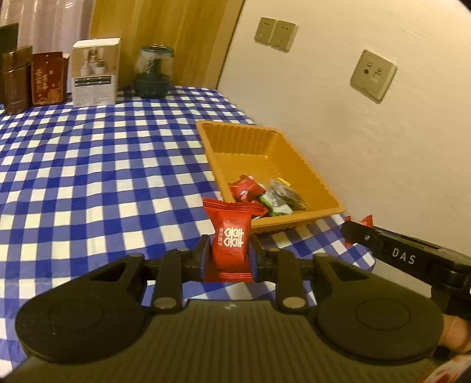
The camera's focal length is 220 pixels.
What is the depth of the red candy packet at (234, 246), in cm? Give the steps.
Actual span ≈ 5.6 cm
Opposite edges: (234, 202), (234, 281)
Span in pixels = 281 − 202 = 79 px
Depth = focal length × actual span ÷ span in pixels = 220 × 5.6 ÷ 79 = 15.6 cm
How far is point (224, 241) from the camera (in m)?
0.14
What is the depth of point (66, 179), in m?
0.31
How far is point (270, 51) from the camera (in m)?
0.56
